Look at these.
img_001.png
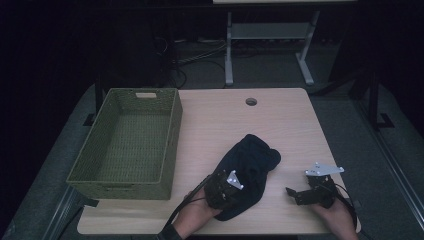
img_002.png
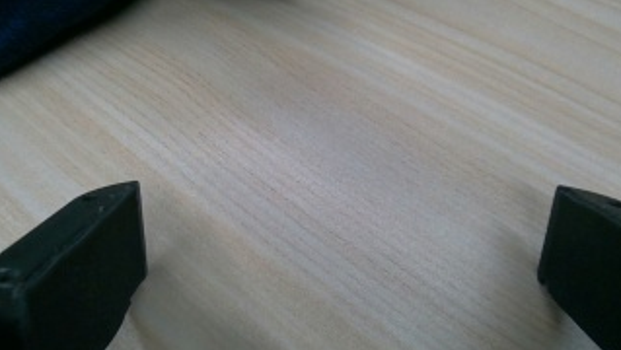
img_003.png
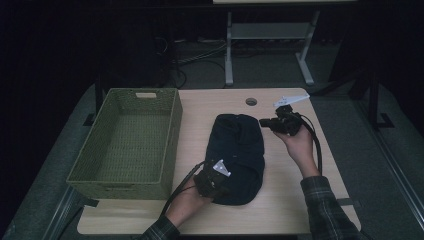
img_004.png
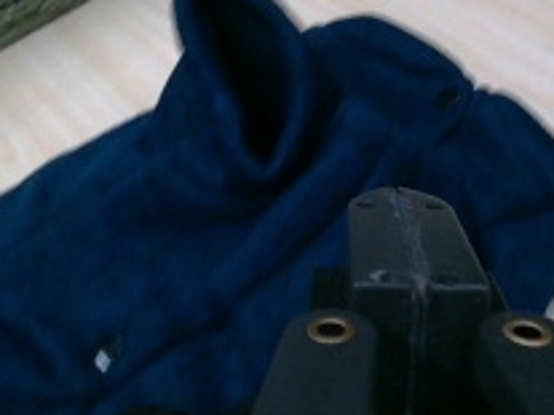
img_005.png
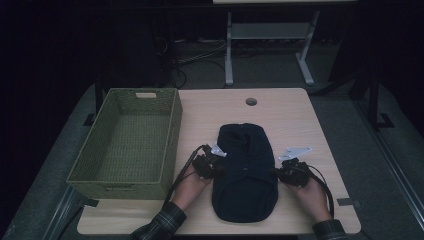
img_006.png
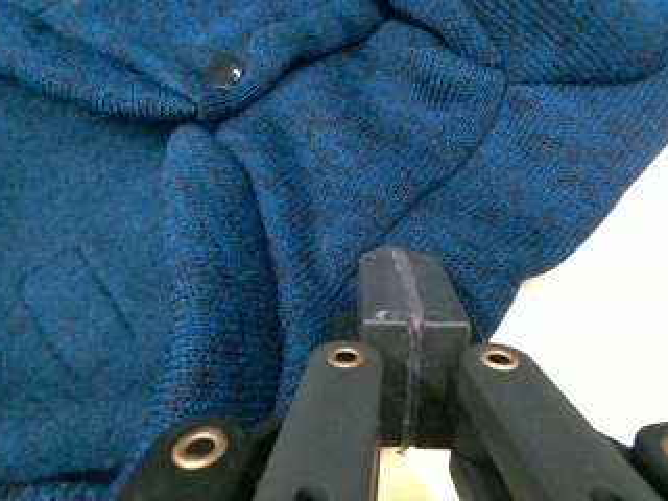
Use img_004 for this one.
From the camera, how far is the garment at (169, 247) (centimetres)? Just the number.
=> 25.8
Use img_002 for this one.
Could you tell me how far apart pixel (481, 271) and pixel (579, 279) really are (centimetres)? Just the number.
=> 2.7
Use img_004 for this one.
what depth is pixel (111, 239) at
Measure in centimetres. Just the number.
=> 26.2
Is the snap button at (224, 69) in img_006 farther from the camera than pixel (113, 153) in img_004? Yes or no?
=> No
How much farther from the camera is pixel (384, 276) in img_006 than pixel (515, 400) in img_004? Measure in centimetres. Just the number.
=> 3.3
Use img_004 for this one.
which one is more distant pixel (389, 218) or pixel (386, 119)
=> pixel (386, 119)
